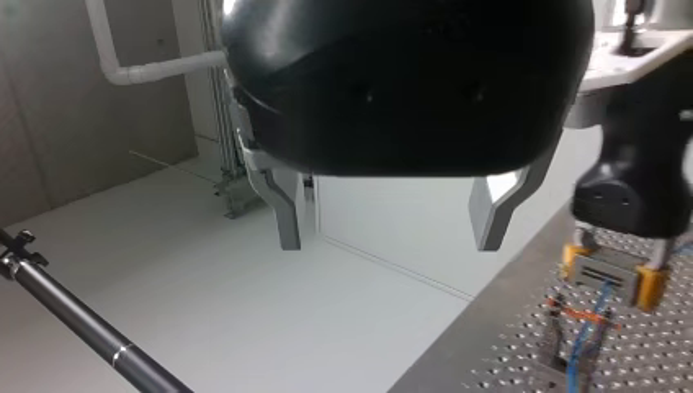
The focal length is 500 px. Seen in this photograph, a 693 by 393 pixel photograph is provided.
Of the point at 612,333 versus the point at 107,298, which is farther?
the point at 107,298

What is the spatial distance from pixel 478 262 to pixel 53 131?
6.146ft

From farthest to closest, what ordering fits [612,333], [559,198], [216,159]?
[216,159], [559,198], [612,333]

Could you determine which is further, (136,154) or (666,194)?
(136,154)

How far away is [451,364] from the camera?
0.46 metres

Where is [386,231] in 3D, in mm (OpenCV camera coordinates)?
(126, 86, 1743)

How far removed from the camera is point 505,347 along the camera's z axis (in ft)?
1.58

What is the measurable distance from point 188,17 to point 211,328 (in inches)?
60.88

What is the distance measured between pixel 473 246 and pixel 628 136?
1217 millimetres

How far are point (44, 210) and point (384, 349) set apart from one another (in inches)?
67.31

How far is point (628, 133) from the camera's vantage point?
339mm

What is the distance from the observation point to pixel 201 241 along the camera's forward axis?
2.00m

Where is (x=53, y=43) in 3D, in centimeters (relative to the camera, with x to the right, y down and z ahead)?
(-123.8, -68.1, 207.3)

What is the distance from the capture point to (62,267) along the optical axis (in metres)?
1.84

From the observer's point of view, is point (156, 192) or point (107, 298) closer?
point (107, 298)

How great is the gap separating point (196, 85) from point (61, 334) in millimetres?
1438

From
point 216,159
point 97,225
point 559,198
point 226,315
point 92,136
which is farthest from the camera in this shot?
point 216,159

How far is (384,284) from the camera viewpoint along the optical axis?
5.684 ft

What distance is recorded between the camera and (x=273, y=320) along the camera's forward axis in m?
1.57

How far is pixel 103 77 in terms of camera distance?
7.492 feet

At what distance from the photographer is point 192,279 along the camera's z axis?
1.77 m

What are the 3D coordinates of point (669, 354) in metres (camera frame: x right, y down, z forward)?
(0.303, 0.140, 0.474)

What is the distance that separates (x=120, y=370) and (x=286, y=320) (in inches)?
42.41
